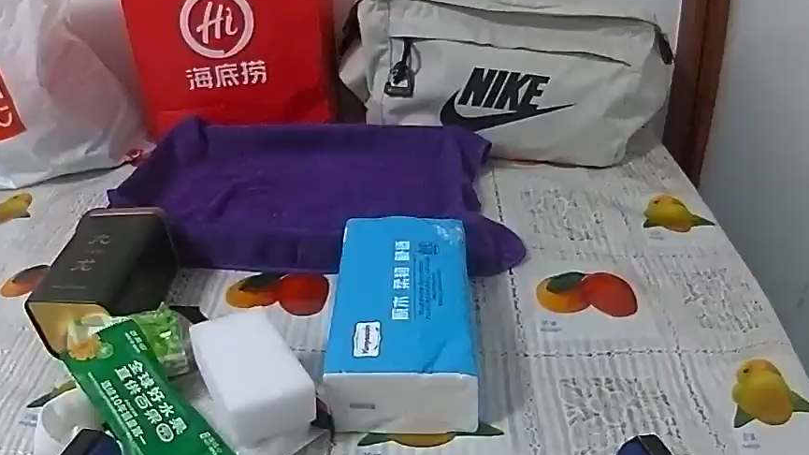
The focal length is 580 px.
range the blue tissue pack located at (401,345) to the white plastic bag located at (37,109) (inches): 19.8
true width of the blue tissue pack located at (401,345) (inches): 3.4
